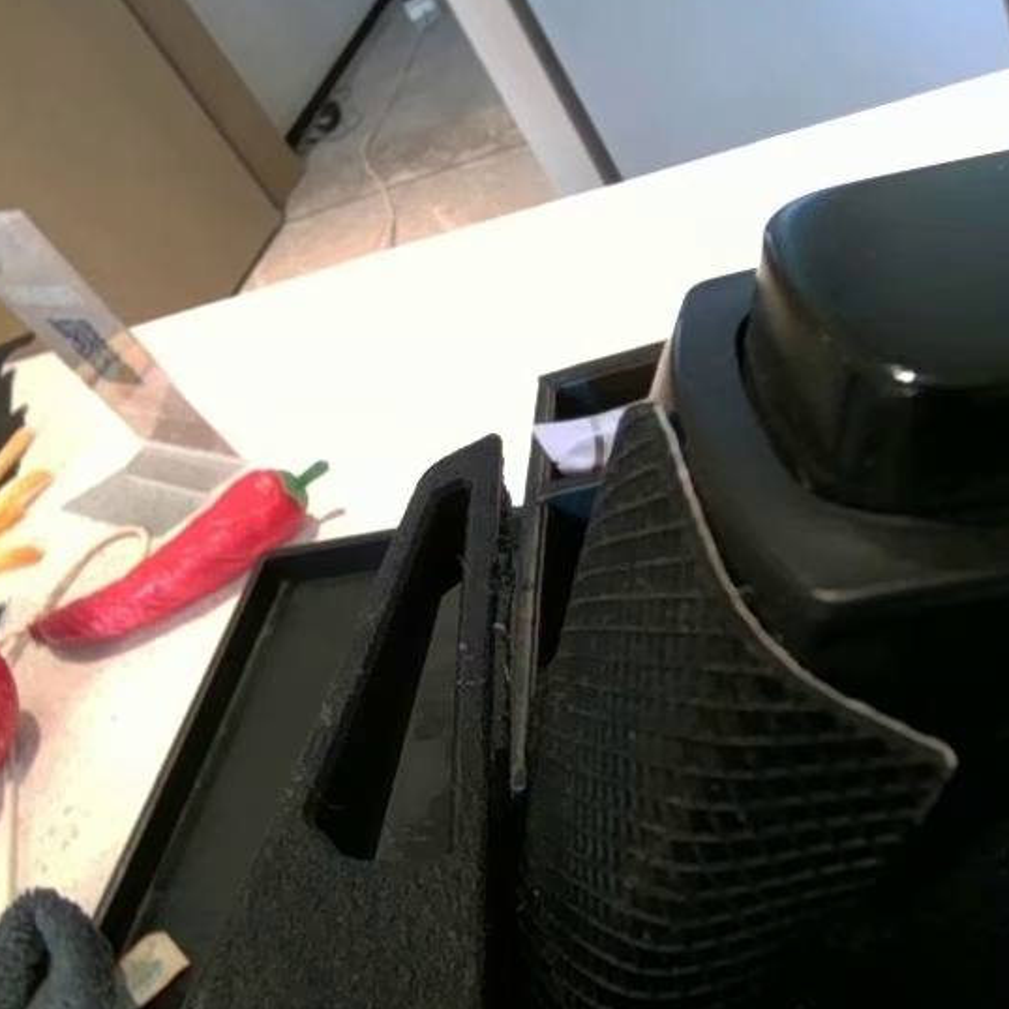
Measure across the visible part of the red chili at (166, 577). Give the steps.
Physical size ≈ 14.3 cm
Opposite edges: (73, 643), (327, 466)
Apparent size = √((327 − 73)² + (643 − 466)²) = 310 px
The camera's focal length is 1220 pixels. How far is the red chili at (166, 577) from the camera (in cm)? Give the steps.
Depth = focal length × physical size ÷ apparent size = 1220 × 14.3 ÷ 310 = 56.3 cm
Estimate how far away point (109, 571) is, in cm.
59.6
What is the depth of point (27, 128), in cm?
249.3
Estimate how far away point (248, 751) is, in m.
0.45
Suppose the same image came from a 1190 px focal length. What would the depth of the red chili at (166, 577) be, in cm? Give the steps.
Depth = focal length × physical size ÷ apparent size = 1190 × 14.3 ÷ 310 = 54.9 cm
